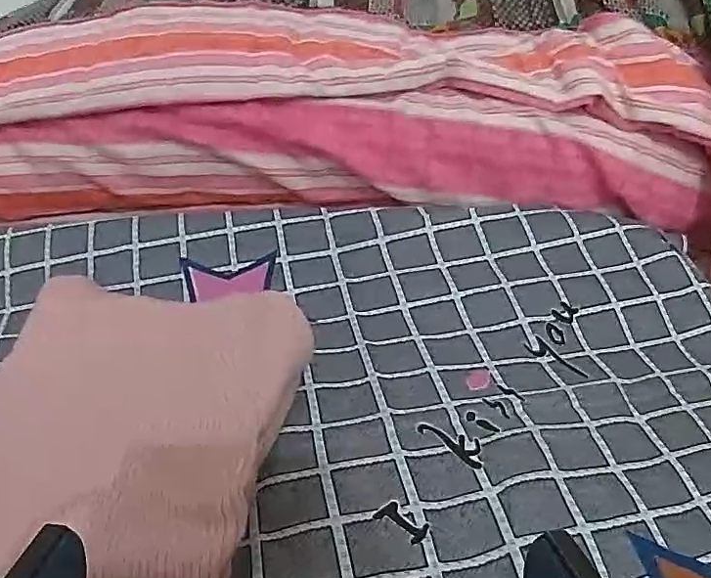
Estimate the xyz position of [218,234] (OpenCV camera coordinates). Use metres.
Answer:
(-0.118, -0.049, 0.518)

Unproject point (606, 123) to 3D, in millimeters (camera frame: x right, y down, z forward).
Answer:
(243, -165, 536)

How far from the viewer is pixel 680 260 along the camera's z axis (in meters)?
0.48

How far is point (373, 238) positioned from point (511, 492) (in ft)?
0.90

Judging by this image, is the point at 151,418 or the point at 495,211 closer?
the point at 151,418

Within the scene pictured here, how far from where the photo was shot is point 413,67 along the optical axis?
0.54 m

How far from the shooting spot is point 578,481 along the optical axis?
1.011 ft

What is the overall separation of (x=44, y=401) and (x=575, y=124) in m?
0.50

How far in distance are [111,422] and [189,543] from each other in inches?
4.02

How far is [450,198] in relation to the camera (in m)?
0.56

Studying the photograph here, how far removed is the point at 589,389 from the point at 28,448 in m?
0.35

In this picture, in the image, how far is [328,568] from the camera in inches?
10.40

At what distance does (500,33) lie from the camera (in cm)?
60.5

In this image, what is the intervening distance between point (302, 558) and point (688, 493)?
224 millimetres

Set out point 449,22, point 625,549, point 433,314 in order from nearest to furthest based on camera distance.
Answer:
point 625,549, point 433,314, point 449,22

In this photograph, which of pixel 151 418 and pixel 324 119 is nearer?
pixel 151 418

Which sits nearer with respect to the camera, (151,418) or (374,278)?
(151,418)

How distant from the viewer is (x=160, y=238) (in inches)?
20.18

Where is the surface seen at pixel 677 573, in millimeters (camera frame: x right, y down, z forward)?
(169, 137, 251)

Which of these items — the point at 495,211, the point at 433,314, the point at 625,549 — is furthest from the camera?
the point at 495,211

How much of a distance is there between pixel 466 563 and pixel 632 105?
1.489 feet

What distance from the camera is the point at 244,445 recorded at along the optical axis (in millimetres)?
274

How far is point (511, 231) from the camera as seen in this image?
0.52 meters
